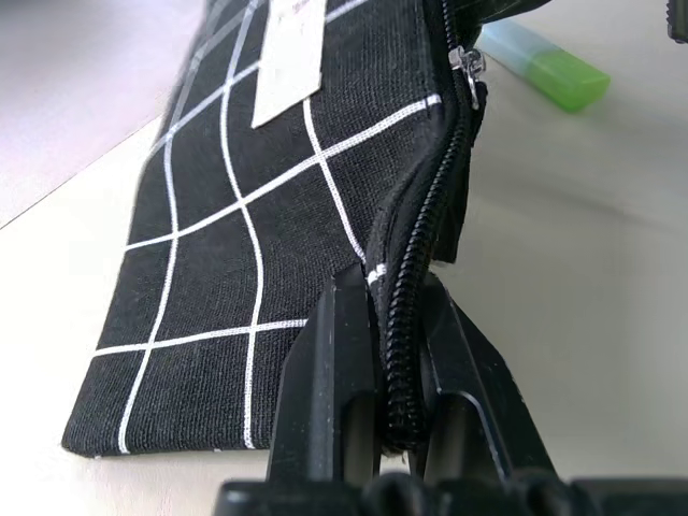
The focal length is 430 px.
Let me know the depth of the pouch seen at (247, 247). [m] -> Estimated at 0.138 metres.
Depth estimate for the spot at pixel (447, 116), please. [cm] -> 9.2 centimetres, roughly.
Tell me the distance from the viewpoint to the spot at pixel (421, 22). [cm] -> Its depth is about 10.8 centimetres.
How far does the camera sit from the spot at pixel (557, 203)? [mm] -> Looks like 167 millimetres.
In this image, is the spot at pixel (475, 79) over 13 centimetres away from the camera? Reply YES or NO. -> NO
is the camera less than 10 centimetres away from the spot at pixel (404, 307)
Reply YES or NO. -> YES
